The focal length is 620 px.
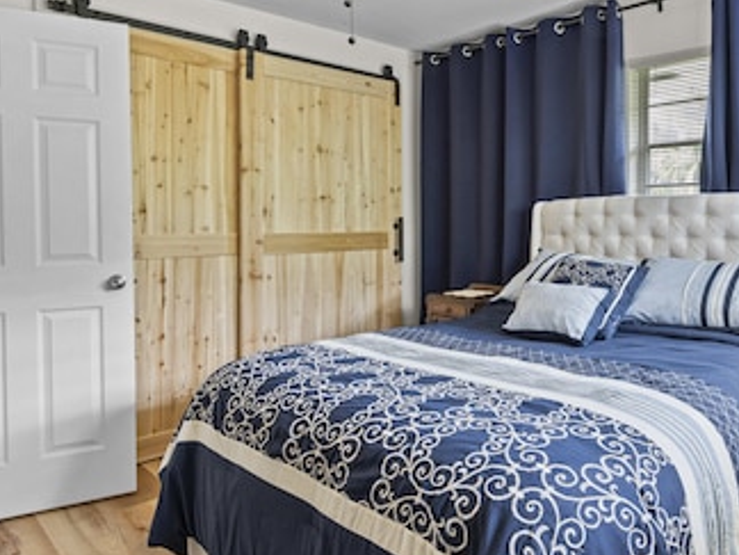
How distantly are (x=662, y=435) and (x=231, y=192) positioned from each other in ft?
9.57

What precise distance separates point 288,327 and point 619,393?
266 centimetres

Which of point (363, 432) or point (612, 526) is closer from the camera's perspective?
point (612, 526)

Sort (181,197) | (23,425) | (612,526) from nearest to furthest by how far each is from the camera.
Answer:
(612,526) < (23,425) < (181,197)

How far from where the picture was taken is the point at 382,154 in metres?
4.32

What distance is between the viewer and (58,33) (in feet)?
9.64

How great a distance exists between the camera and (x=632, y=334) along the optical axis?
2376 millimetres

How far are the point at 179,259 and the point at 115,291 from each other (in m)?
0.52

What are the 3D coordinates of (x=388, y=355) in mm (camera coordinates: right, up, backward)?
(83, -253, -2128)

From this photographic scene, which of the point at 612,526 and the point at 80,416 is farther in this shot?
the point at 80,416

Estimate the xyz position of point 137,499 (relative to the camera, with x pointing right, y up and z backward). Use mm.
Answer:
(-984, -973, -3134)

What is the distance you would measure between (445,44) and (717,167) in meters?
2.17

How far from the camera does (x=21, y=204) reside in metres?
2.95

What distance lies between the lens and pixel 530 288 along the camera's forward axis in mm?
2560

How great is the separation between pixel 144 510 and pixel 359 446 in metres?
1.84

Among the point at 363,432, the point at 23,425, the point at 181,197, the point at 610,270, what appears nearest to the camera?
the point at 363,432

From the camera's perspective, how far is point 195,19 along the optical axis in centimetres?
356

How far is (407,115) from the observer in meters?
4.47

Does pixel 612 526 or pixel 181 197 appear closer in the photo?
pixel 612 526

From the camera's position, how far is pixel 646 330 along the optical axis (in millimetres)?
2395

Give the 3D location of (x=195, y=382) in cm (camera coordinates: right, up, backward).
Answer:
(-91, -56, -373)

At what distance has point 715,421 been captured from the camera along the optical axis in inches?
59.2

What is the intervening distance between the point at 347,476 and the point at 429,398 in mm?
279
